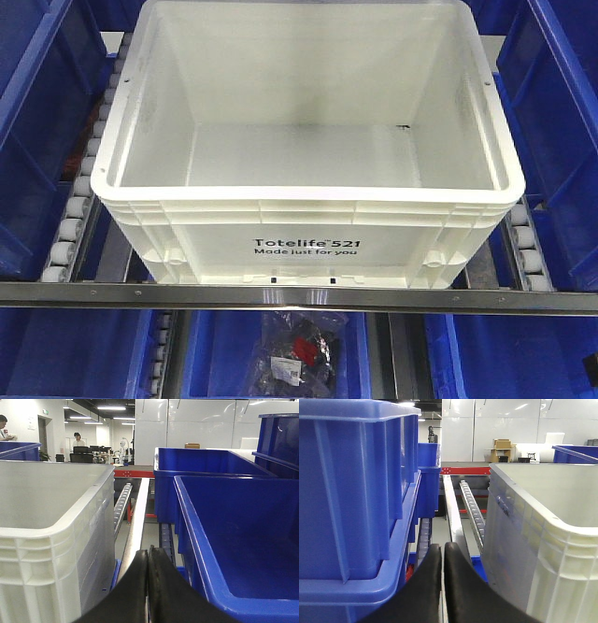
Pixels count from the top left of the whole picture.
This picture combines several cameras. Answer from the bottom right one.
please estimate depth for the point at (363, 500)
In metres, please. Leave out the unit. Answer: 0.196
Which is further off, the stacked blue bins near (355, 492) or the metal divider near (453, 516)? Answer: metal divider
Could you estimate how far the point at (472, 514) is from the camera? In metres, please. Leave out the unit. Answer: 0.875
